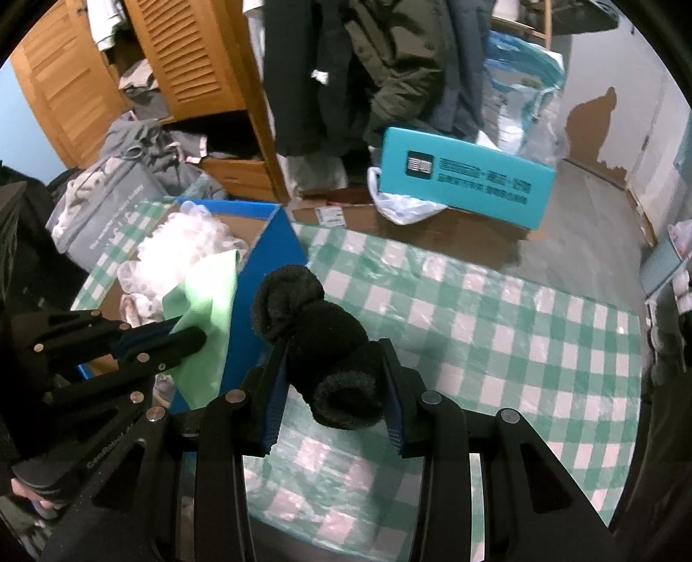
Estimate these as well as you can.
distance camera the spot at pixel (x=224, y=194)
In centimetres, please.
99.5 centimeters

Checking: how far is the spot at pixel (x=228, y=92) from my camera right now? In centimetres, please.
59.4 centimeters

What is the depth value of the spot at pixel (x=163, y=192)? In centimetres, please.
64.2 centimeters

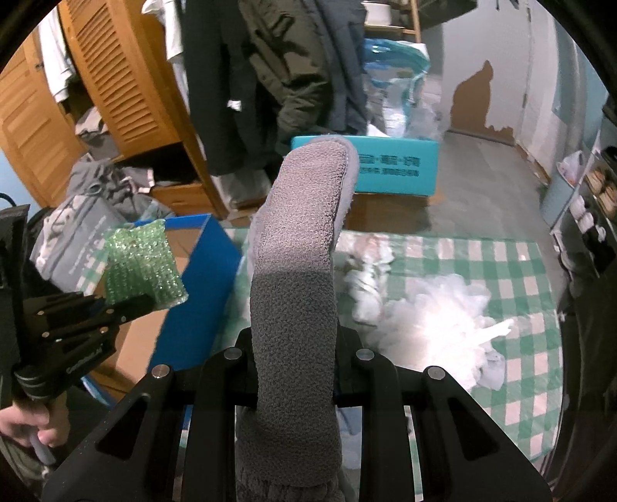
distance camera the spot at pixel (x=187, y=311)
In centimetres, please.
27.1 centimeters

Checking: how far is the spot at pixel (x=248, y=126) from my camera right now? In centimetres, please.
56.2 centimeters

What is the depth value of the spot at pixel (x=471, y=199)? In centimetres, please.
87.2 centimeters

